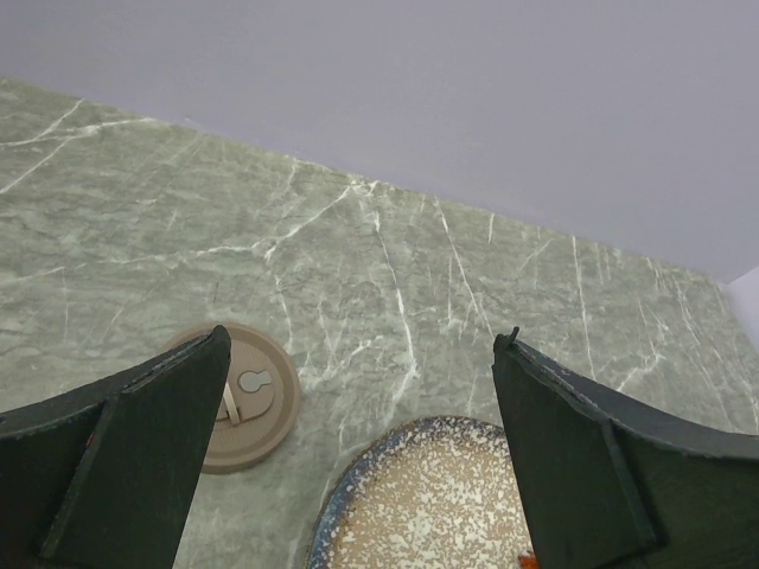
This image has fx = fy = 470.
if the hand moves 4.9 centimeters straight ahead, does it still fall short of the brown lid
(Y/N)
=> Y
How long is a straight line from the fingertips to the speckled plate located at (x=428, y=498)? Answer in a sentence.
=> The speckled plate located at (x=428, y=498) is 27.8 centimeters away.
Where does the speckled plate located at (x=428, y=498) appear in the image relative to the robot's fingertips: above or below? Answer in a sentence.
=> In the image, the speckled plate located at (x=428, y=498) is below the robot's fingertips.
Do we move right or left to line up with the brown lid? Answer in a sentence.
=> It's left for the brown lid.
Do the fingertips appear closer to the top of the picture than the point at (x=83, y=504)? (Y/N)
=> Y.
